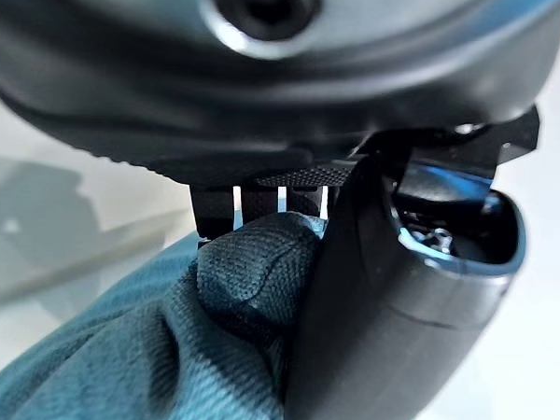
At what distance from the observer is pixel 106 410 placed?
0.220 feet

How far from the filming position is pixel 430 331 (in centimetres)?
6.1

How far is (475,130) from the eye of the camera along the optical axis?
63mm

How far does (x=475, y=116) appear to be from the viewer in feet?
0.191

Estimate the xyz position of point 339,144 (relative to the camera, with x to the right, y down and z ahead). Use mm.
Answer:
(14, -16, 68)

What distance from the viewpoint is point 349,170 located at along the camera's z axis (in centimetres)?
8.4

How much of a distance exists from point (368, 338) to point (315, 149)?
0.047 meters

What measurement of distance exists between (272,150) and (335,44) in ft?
0.093

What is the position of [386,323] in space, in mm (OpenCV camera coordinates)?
(24, 26, 62)

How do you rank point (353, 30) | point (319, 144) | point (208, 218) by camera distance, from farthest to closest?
1. point (208, 218)
2. point (319, 144)
3. point (353, 30)

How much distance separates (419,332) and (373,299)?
1.3cm

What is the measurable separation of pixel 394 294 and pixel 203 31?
0.061 meters

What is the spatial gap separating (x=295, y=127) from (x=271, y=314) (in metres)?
0.048

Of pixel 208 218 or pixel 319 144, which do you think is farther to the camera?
pixel 208 218

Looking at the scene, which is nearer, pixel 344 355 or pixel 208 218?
pixel 344 355

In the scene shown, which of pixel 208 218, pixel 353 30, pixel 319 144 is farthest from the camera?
pixel 208 218

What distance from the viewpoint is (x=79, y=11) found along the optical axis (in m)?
0.046

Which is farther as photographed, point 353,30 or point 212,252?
point 212,252

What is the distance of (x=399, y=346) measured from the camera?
64 mm

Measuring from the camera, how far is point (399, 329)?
0.062 metres

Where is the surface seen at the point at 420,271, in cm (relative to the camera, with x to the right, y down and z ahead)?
(2.8, 1.2, 5.4)

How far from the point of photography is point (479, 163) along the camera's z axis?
0.063m

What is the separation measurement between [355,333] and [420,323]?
0.016 metres
